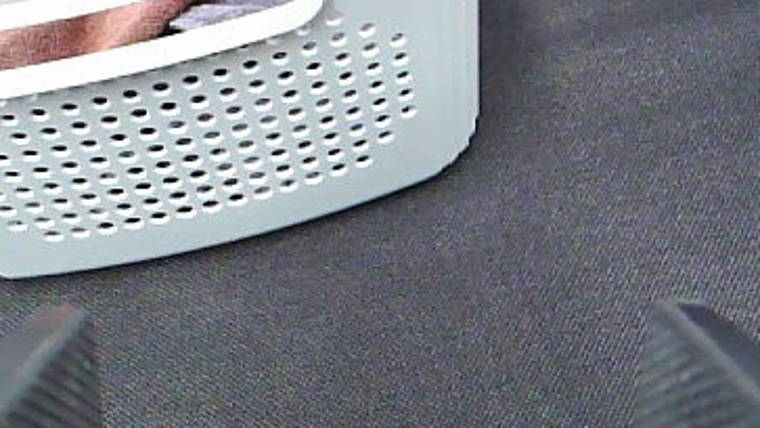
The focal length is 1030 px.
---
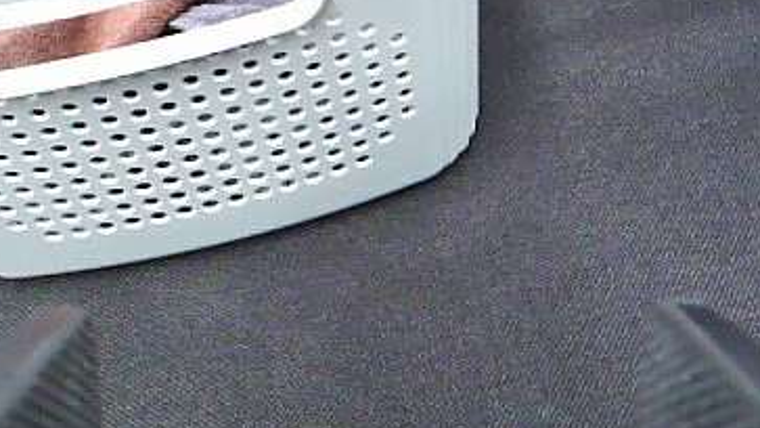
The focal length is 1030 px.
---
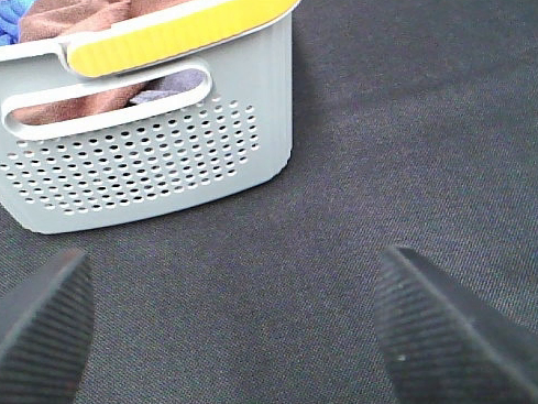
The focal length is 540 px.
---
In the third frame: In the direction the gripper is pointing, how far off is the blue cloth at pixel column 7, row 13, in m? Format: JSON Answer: {"result_m": 0.396}
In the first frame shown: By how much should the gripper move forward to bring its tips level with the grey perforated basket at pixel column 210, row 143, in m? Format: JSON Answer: {"result_m": 0.242}
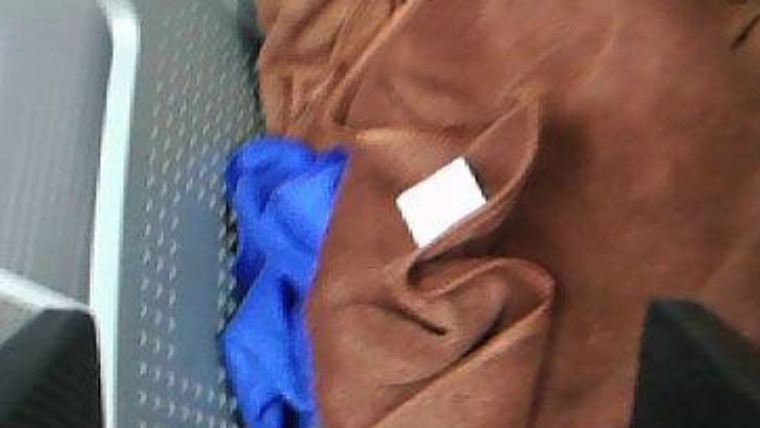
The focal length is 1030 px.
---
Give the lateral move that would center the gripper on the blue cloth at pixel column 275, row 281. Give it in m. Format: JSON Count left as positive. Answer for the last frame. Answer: {"left_m": 0.033}
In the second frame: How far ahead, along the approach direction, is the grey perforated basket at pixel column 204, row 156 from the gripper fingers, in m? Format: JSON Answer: {"result_m": 0.245}
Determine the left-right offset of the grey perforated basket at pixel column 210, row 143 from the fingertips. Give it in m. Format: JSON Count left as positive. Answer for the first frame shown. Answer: {"left_m": 0.052}
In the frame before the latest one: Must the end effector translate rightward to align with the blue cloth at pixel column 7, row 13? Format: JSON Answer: {"result": false}
